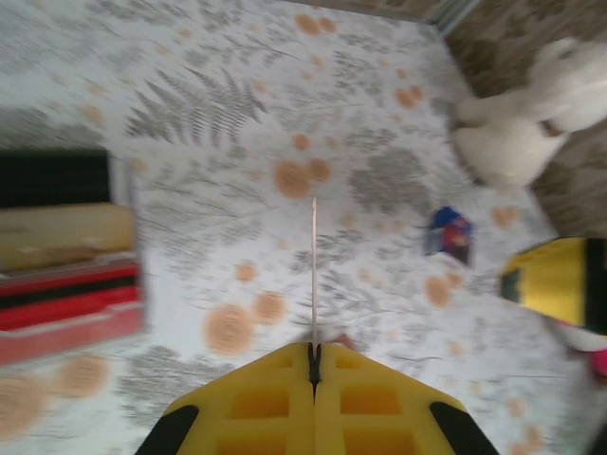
> What's the 3D distance the surface at (364, 138) to the surface at (450, 383)?
311mm
> What depth does the camera see the surface at (553, 347) at?
515mm
> what depth is the surface at (450, 383) at
400mm
